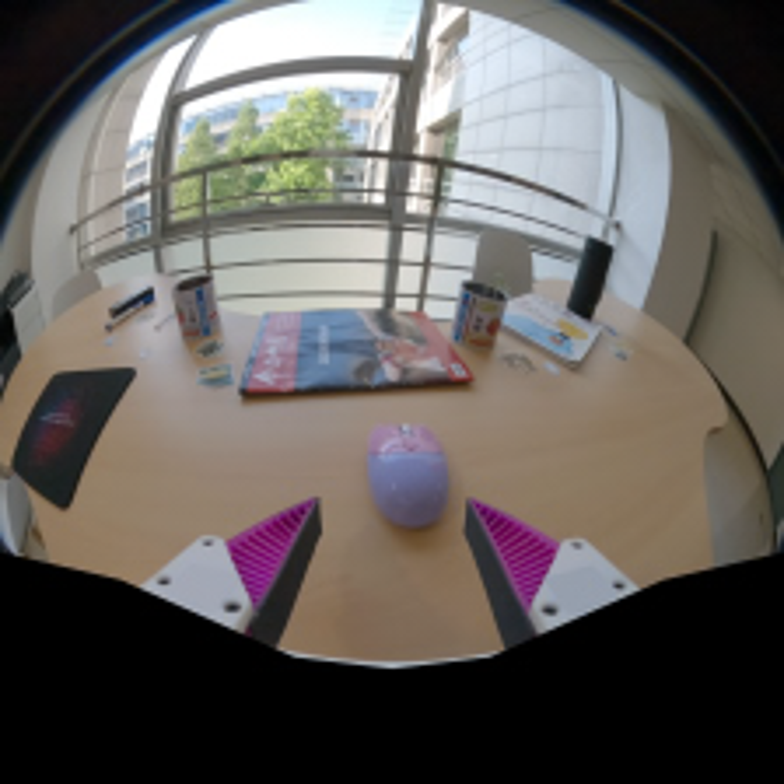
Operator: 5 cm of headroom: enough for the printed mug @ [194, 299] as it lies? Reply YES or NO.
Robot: NO.
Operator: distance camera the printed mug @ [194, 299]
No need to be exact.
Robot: 36 cm.
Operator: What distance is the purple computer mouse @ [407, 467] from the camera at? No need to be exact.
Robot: 23 cm.
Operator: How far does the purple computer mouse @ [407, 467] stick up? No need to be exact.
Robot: 3 cm.
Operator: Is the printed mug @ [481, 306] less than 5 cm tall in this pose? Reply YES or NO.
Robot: NO.
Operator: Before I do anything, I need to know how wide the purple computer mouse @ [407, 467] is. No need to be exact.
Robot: 6 cm.
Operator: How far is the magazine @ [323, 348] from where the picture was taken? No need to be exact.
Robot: 40 cm.
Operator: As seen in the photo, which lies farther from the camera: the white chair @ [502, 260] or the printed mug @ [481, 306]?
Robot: The white chair.
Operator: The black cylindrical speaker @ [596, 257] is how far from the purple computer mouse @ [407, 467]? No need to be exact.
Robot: 68 cm.
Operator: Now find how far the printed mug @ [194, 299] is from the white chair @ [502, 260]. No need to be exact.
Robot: 133 cm.
